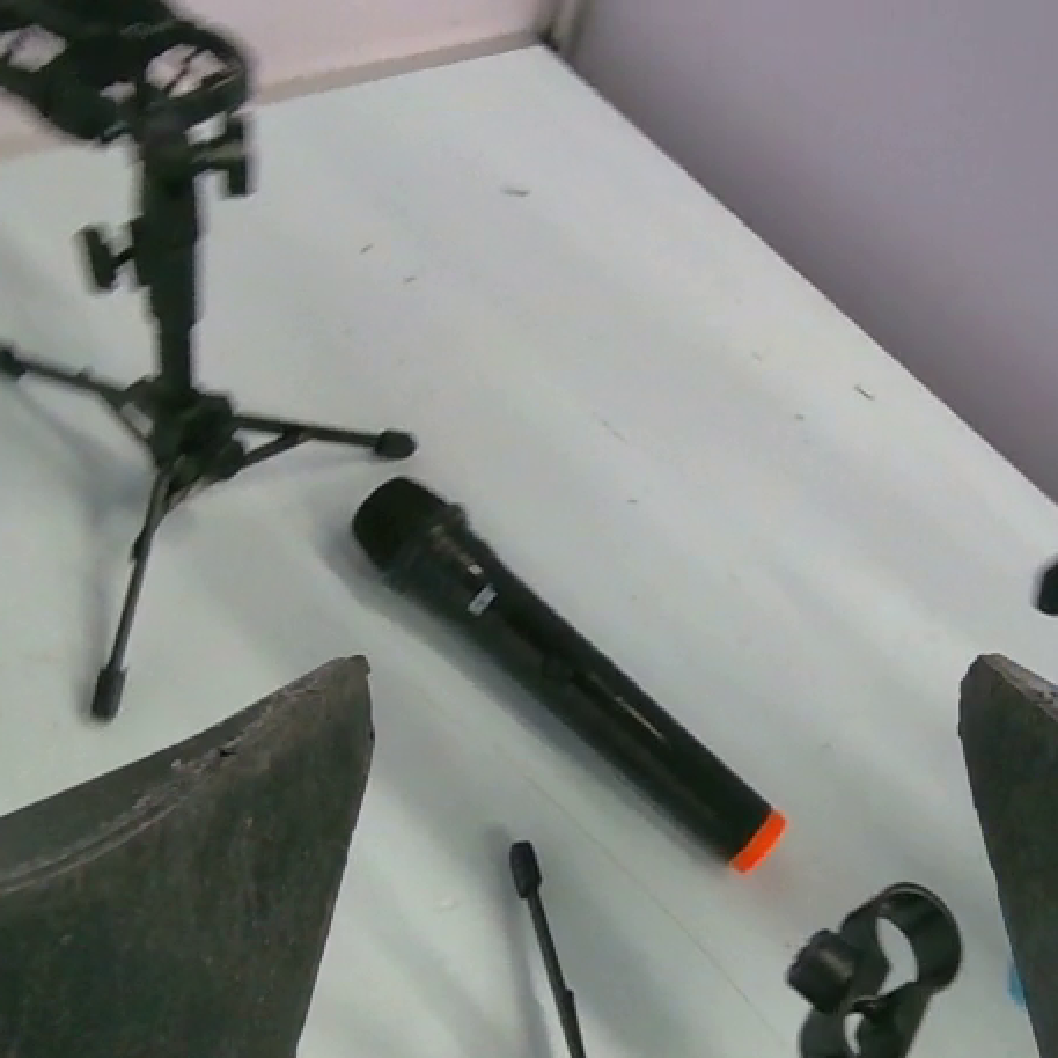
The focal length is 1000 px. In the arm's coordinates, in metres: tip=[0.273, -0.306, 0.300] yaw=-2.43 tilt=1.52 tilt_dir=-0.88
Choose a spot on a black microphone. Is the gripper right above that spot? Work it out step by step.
Black microphone: pixel (434, 561)
Spot straight below the gripper: (396, 1054)
Error right in the image ≈ -0.020 m (as if seen from straight overhead; perspective puts the point's pixel right of the landing spot)
Error up in the image ≈ 0.194 m
Image right, in the arm's axes = (cos(yaw), sin(yaw)) = (cos(-2.43), sin(-2.43)) = (-0.757, -0.653)
Image up, in the arm's axes = (-sin(yaw), cos(yaw)) = (0.653, -0.757)
Move = error right * image right + error up * image up = -0.020 * (-0.757, -0.653) + 0.194 * (0.653, -0.757) = (0.142, -0.134) m
Goal = tip + move = (0.273, -0.306) + (0.142, -0.134) = (0.415, -0.440) m
Length of the move = sqrt(0.142^2 + (-0.134)^2) = 0.195 m
Lined up (within 0.02 m)? 0.195 >= 0.02, so no
